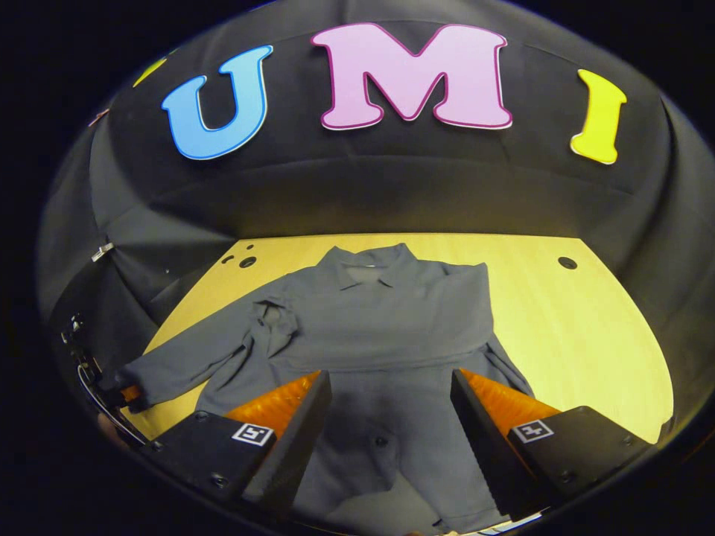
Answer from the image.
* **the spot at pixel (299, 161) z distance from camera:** 44.8 cm
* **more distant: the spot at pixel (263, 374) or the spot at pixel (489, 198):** the spot at pixel (489, 198)
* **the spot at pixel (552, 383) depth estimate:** 19.9 cm
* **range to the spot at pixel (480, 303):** 34.7 cm
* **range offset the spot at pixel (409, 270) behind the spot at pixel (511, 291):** 8.8 cm
